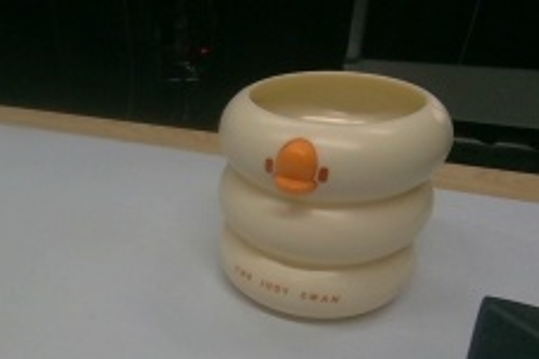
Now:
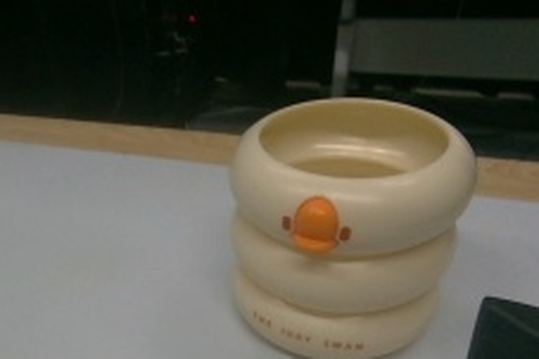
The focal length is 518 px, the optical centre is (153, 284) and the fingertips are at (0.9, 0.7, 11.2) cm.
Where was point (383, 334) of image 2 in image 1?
[360, 289]
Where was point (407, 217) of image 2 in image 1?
[383, 163]
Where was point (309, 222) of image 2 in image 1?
[290, 162]
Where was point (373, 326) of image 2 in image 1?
[351, 280]
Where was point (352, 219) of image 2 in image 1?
[330, 161]
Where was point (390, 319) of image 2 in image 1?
[368, 274]
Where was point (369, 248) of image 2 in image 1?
[347, 194]
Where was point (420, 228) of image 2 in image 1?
[397, 178]
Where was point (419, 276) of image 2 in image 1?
[395, 230]
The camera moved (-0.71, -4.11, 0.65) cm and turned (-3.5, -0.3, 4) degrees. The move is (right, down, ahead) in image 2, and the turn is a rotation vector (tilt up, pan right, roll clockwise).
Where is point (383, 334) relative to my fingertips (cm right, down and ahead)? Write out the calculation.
Same point in image 1: (360, 289)
Lens distortion: small
With the camera's turn undone = (360, 289) rotated by (3.5, 0.3, -4) degrees = (362, 243)
Shift in y = 243 − 334 = -91 px
Pixels from centre = 243 − 284 = -41 px
Depth = (focal length × move down − pixels from centre × move ahead) ÷ shift = (518 × (-4.11) − (-41) × 0.65) ÷ (-91) = (-2128.98 − (-26.65)) ÷ (-91) = -2102.33 ÷ (-91) = 23.1 cm
Right of the camera = (x − centre x) × depth ÷ focal length = (383 − 153) × 23.1 ÷ 518 = 10.3 cm
Down from the camera = (y − centre y) × depth ÷ focal length = (334 − 284) × 23.1 ÷ 518 = 2.2 cm
From the fingertips = (right, down, depth) − fingertips = (10.3, 2.2, 23.1) − (0.9, 0.7, 11.2) = (9.4, 1.5, 11.9) cm
Would the fingertips close on that exact spot? no
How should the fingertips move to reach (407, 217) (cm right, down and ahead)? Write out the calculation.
Same point in image 1: (383, 163)
Lens distortion: small
With the camera's turn undone = (383, 163) rotated by (3.5, 0.3, -4) degrees = (380, 113)
Shift in y = 113 − 217 = -104 px
Pixels from centre = 113 − 284 = -171 px
Depth = (focal length × move down − pixels from centre × move ahead) ÷ shift = (518 × (-4.11) − (-171) × 0.65) ÷ (-104) = (-2128.98 − (-111.15)) ÷ (-104) = -2017.83 ÷ (-104) = 19.4 cm
Right of the camera = (x − centre x) × depth ÷ focal length = (407 − 153) × 19.4 ÷ 518 = 9.5 cm
Down from the camera = (y − centre y) × depth ÷ focal length = (217 − 284) × 19.4 ÷ 518 = -2.5 cm
From the fingertips = (right, down, depth) − fingertips = (9.5, -2.5, 19.4) − (0.9, 0.7, 11.2) = (8.6, -3.2, 8.2) cm
Would the fingertips close on that exact spot? no
